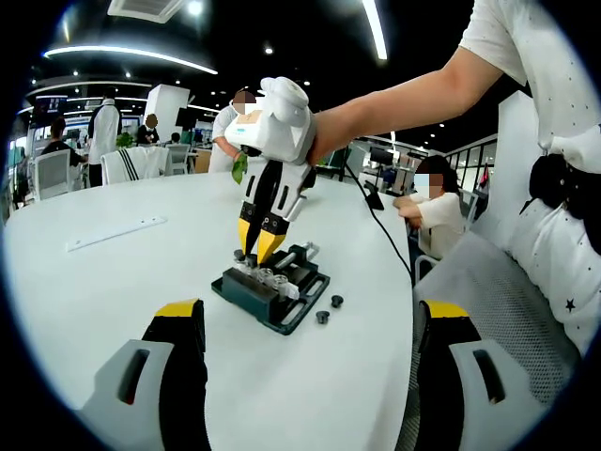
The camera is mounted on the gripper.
Input: Would you say the surface at [316, 280] sits under 20 cm away from the camera?
Output: No
Input: Would you say the surface at [348, 341] sits under 10 cm away from the camera?
Output: No
Input: Would you say the surface at [429, 94] sits under 40 cm away from the camera?
Output: Yes
Input: Would you say the surface at [223, 365] sits under 9 cm away from the camera?
Output: No
Input: Would you say the surface at [460, 162] sits under 300 cm away from the camera?
Output: No
Input: Would you say the surface at [155, 147] sits under 200 cm away from the camera?
Output: Yes
